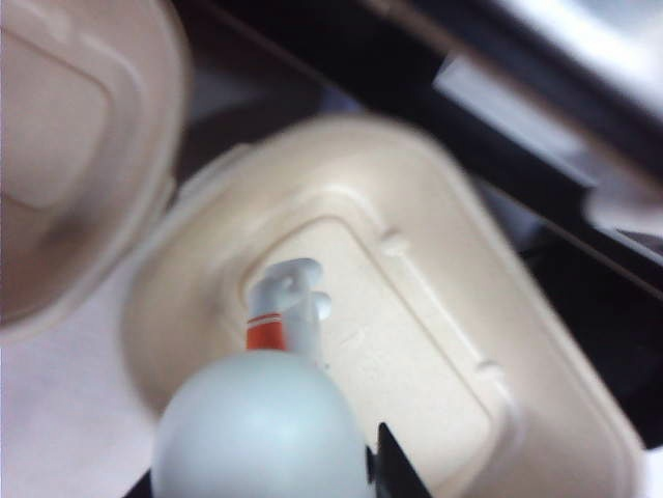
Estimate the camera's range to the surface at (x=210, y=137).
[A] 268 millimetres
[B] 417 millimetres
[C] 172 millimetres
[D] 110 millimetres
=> C
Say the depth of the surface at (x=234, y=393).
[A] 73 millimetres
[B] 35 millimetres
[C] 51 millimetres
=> A
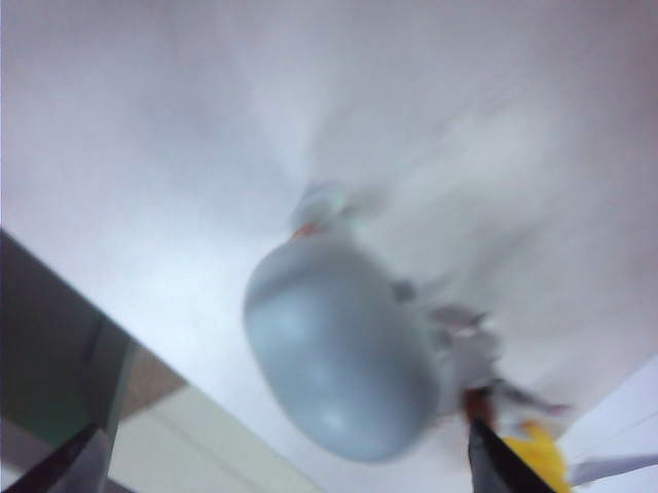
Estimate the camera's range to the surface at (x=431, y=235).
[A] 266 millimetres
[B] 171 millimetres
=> B
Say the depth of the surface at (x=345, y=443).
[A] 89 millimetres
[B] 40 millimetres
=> A
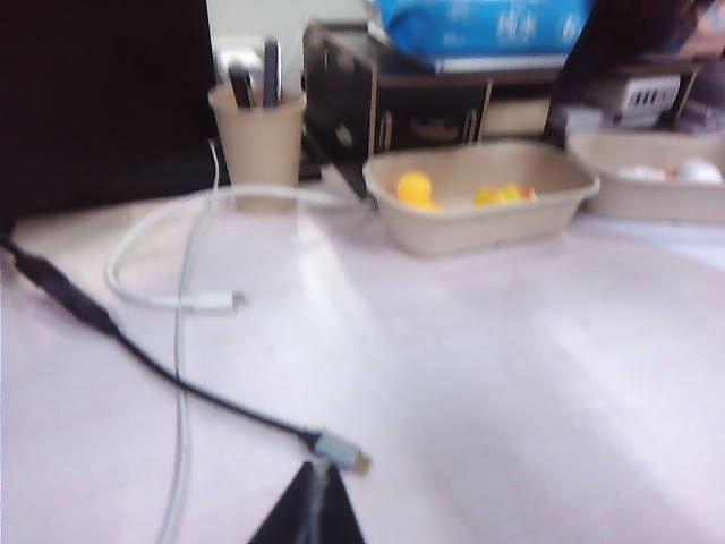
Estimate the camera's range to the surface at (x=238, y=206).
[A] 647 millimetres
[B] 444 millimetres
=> B
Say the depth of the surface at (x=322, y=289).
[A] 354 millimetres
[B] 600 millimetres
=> A
